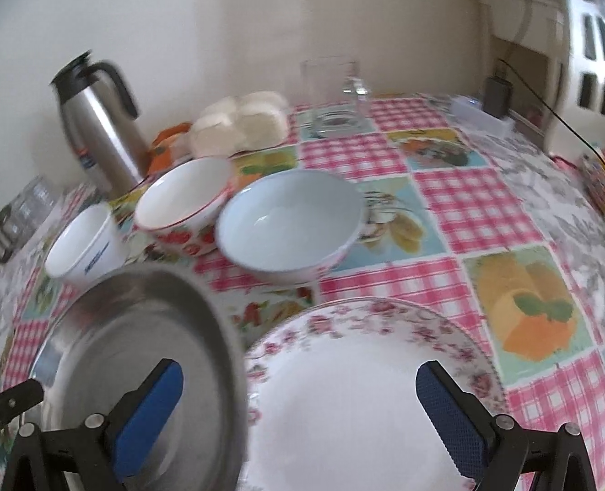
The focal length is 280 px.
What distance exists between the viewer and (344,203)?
0.751ft

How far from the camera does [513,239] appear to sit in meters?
0.224

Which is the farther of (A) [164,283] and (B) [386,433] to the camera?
(A) [164,283]

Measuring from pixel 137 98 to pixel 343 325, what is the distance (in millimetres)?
629

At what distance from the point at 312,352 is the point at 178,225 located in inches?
5.96

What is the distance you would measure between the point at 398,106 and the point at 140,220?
45.8 centimetres

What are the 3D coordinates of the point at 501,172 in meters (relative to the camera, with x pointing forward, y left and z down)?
(0.294, -0.260, -0.105)

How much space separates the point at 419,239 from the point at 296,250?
114 mm

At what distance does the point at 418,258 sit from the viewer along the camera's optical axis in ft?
0.758

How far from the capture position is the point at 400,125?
15.74 inches

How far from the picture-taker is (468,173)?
0.297 metres

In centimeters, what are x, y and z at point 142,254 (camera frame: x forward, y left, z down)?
(30.3, 19.4, 0.6)

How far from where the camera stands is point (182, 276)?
18.0cm

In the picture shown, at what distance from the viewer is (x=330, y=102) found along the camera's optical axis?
37.4cm

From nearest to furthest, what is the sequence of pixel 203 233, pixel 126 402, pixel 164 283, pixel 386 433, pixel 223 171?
pixel 126 402 < pixel 386 433 < pixel 164 283 < pixel 203 233 < pixel 223 171

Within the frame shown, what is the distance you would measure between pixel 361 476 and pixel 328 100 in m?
0.430

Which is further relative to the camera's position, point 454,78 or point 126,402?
point 454,78

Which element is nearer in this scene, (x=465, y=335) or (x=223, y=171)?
(x=465, y=335)

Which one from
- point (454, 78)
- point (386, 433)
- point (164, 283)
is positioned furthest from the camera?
point (454, 78)

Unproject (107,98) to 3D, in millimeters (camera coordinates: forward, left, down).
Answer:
(342, 321, -262)

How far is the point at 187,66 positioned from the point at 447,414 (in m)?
0.650

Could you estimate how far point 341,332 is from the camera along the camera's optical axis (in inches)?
7.32

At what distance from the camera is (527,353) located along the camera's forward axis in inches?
6.02
